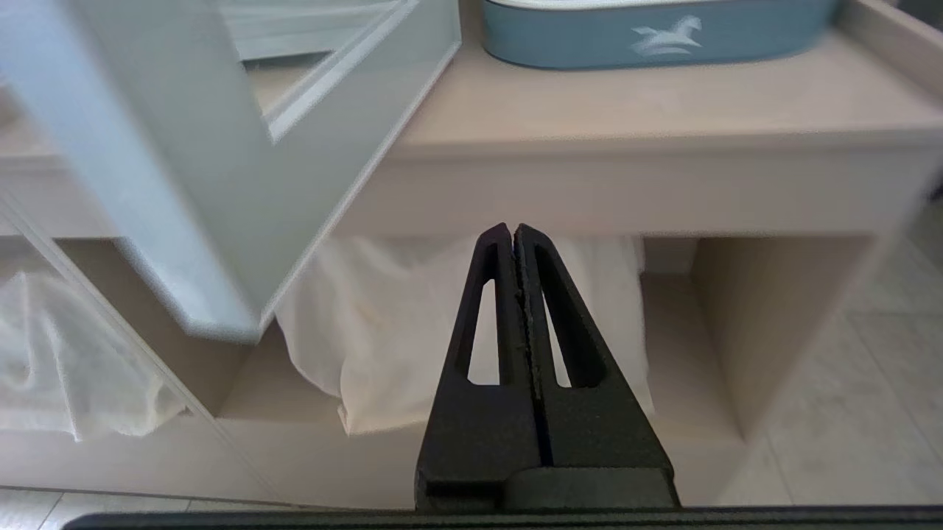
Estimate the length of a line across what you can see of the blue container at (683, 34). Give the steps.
Real size ~ 30.6 cm
Edges: (485, 34), (821, 34)
Size in pixels = 821 - 485 = 336 px
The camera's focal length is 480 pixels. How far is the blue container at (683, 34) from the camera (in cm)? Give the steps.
Distance from the camera = focal length * real size / size in pixels = 480 * 30.6 / 336 = 43.7 cm
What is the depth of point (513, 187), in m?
0.397
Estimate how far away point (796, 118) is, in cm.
35.3
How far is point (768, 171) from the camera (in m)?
0.368
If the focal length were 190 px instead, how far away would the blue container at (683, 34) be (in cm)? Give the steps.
Distance from the camera = focal length * real size / size in pixels = 190 * 30.6 / 336 = 17.3 cm
